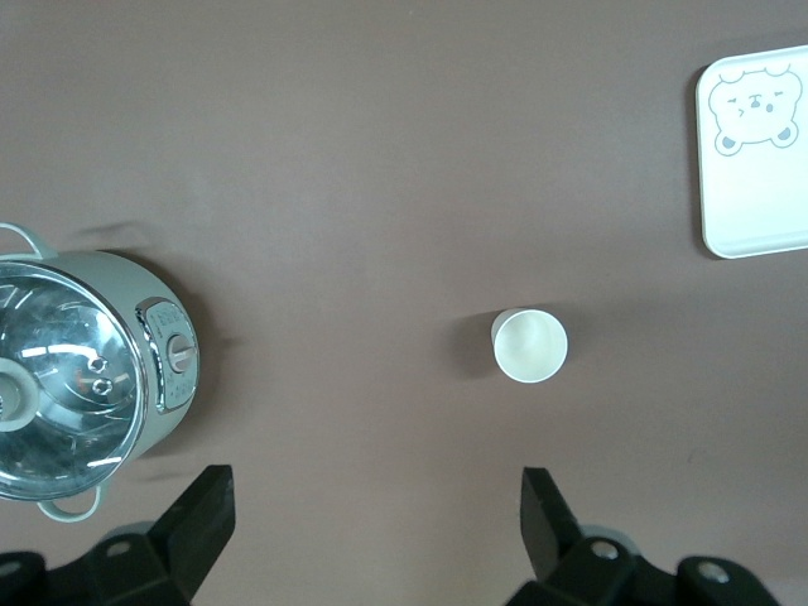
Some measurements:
To bring the tool in line with the cup, nudge it right.
Moving straight along its axis, the tool tip reaches the level of the cup after 0.417 meters.
